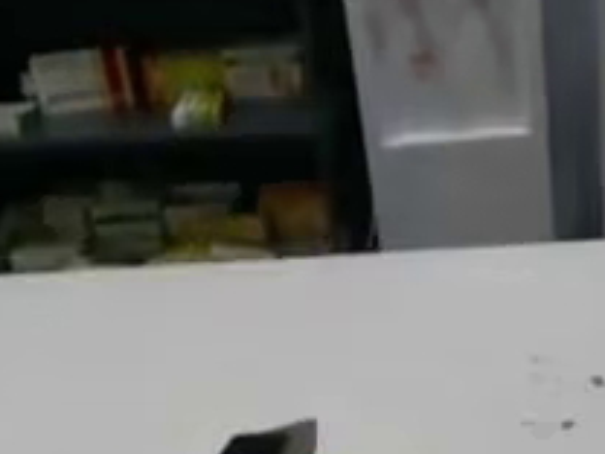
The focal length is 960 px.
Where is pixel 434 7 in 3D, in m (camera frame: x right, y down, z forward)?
(0.206, -0.335, 1.442)

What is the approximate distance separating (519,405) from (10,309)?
0.296 meters

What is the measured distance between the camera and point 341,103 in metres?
1.793

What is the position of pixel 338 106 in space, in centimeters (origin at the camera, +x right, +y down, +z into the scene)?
(7.4, -22.4, 178.6)

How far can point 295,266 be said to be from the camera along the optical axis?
0.540 m

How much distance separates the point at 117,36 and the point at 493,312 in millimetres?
1609

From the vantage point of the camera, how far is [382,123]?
154.3 centimetres

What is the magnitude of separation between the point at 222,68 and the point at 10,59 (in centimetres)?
48.1

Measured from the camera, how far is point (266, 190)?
195.3cm

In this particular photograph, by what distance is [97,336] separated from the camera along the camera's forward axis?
0.513 meters

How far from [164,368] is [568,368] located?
194 millimetres

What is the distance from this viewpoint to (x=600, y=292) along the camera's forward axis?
1.513ft

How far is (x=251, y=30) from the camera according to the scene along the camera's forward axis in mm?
1885

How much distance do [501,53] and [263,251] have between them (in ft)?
2.236

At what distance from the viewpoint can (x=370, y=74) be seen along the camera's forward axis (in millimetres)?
1507

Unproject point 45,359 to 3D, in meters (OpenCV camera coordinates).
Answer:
(-0.125, 0.066, 0.502)

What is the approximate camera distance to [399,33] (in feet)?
4.822

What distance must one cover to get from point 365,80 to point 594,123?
0.566m
